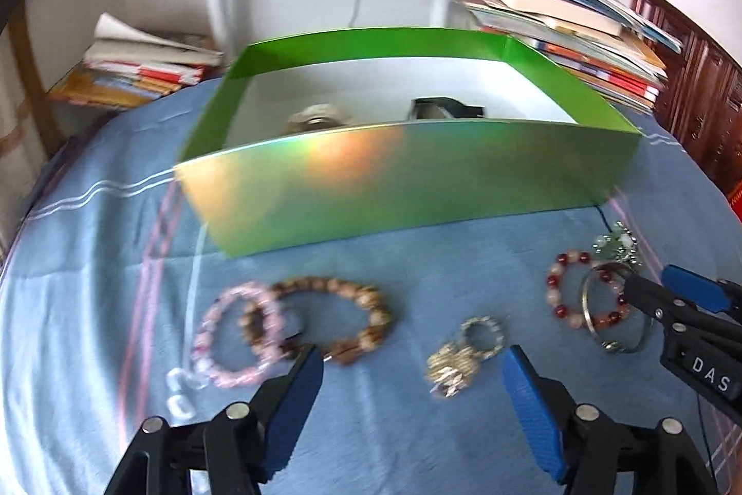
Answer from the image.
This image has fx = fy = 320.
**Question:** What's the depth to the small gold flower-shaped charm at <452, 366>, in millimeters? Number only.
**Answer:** 131

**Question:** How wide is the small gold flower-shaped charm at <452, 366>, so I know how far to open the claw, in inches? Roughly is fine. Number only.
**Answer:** 1

